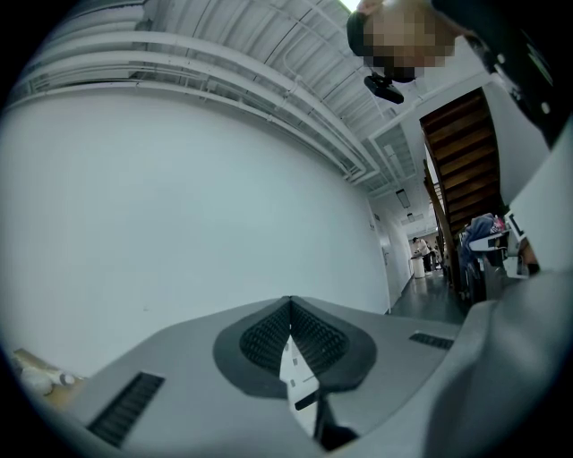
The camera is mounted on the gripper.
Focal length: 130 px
The z-distance from the camera to the spot at x=295, y=117 is 1.34 meters.
The spot at x=245, y=151 is at a depth of 0.94 meters.
From the viewpoint of this photo, the spot at x=404, y=275 is 2.86 meters away.
The depth of the spot at x=367, y=192 is 2.50 meters.
The image puts the spot at x=162, y=192 at a depth of 0.52 meters.
From the lens, the spot at x=186, y=160 is about 0.65 meters away.
